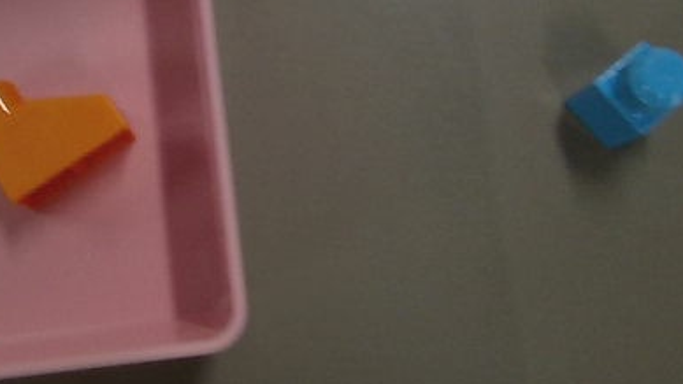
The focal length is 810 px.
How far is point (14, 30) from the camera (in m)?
0.415
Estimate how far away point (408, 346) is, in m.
0.382
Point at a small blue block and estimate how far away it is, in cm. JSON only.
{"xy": [647, 83], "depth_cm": 34.3}
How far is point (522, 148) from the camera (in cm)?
39.5
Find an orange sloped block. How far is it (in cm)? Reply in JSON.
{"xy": [35, 144], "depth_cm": 36.9}
